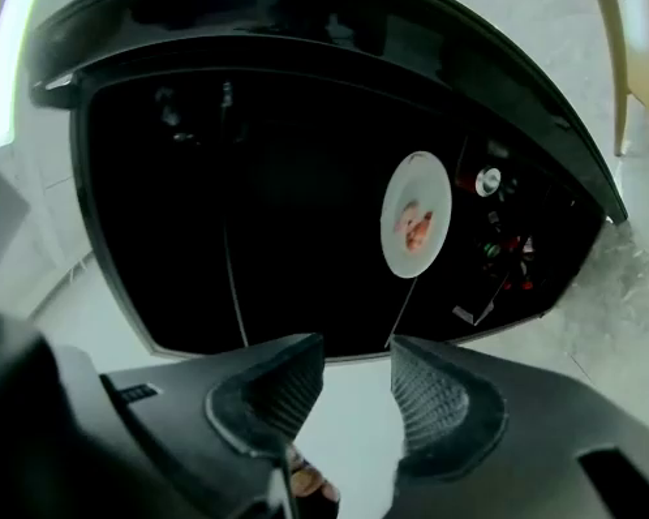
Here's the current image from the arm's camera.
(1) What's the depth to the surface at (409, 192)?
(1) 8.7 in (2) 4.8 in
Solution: 1
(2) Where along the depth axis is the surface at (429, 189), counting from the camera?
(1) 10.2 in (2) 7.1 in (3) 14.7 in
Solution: 2
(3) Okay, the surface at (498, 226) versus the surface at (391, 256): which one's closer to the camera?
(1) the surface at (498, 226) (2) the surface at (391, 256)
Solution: 2
